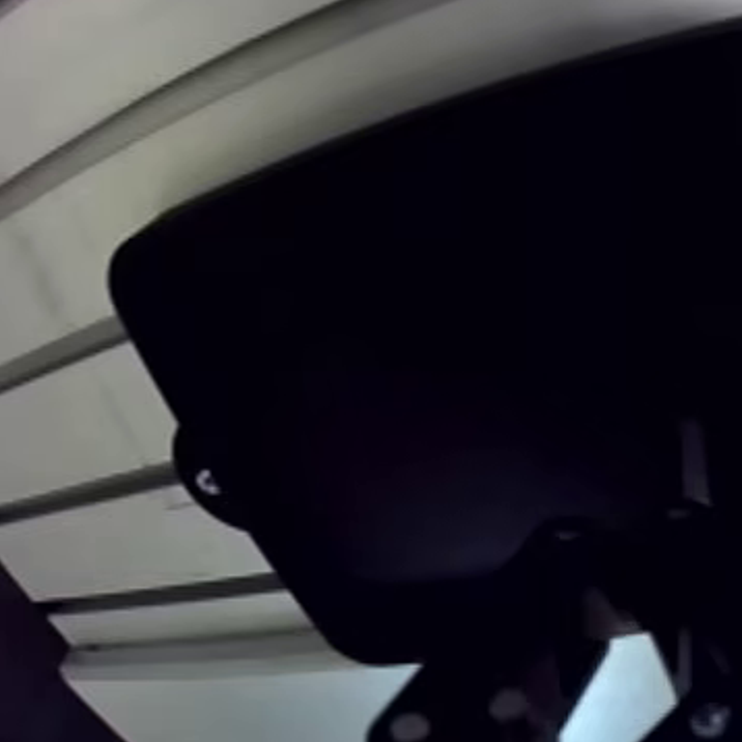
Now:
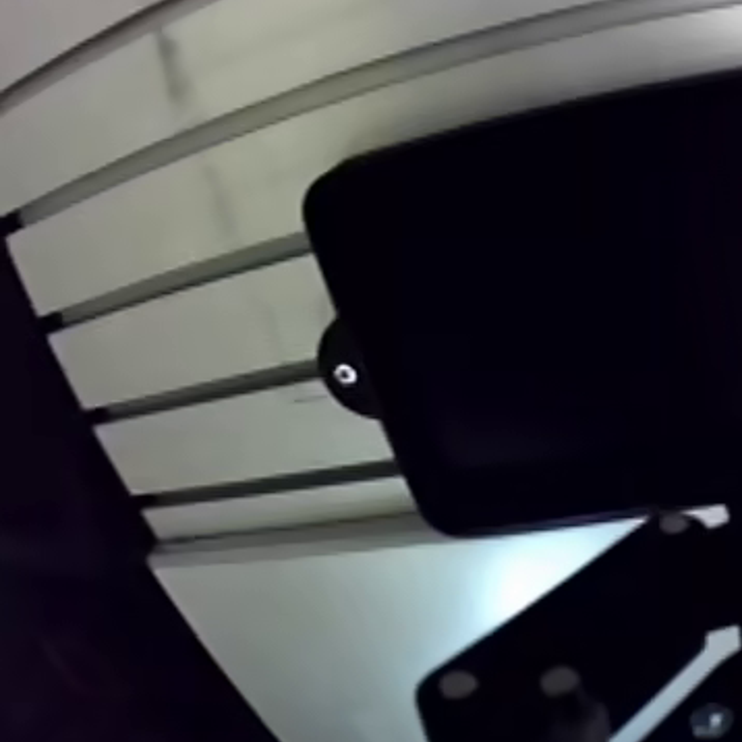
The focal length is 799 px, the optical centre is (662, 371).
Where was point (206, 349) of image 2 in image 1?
[64, 449]
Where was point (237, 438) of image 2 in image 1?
[120, 546]
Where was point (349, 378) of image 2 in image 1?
[212, 486]
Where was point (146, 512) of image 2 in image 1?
[52, 619]
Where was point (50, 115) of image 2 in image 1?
out of view
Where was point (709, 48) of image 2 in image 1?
[634, 4]
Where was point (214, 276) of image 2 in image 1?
[55, 364]
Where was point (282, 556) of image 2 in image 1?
[193, 674]
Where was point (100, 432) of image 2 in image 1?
out of view
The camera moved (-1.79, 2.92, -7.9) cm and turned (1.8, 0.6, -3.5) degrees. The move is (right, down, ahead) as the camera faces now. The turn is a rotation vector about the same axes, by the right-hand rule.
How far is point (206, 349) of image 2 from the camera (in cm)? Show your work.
In image 1: (64, 449)
Lens distortion: too large to triangulate
Estimated depth ~ 28.5 cm
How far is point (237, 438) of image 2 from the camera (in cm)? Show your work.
In image 1: (120, 546)
Lens distortion: too large to triangulate
Estimated depth ~ 30.7 cm
